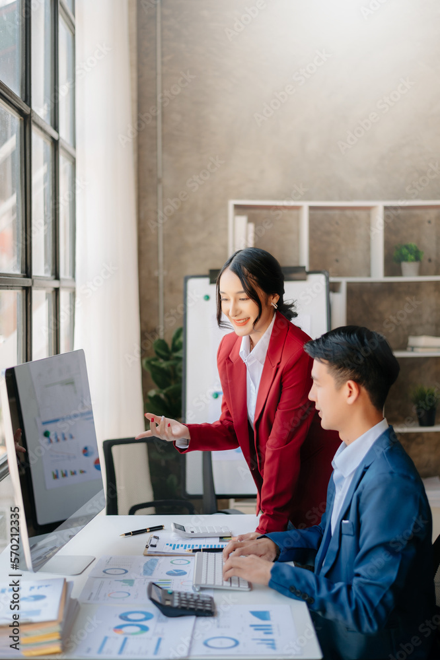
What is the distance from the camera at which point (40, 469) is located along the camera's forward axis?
121 centimetres

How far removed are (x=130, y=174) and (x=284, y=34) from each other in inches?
61.4

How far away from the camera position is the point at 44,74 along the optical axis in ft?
7.79

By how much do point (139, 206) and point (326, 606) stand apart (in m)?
2.96

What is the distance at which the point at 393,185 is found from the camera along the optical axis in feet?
12.0

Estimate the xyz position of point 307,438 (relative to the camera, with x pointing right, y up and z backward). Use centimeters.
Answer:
(29, -36, -177)

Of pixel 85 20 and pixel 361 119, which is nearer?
pixel 85 20

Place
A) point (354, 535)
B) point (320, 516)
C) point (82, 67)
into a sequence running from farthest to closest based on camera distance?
point (82, 67) → point (320, 516) → point (354, 535)

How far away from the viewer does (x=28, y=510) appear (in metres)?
1.15

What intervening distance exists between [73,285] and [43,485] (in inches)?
66.6

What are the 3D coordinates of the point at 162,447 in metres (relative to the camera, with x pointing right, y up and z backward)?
(-0.24, -0.49, -2.21)

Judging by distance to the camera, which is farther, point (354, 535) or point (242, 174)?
point (242, 174)

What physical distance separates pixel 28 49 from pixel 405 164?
2.60 metres

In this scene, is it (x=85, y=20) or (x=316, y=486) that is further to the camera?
(x=85, y=20)

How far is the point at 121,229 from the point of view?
2.78 m

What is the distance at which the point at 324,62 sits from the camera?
359 centimetres

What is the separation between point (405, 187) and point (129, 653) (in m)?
3.46

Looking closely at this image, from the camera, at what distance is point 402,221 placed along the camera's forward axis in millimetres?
3684

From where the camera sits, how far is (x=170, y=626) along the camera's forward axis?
1054 mm

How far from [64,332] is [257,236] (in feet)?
5.01

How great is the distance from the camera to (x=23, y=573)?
1.26 m

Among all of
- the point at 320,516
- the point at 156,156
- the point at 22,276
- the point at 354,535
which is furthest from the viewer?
the point at 156,156

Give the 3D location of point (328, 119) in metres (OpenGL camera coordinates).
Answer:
(0.74, 1.44, -3.61)
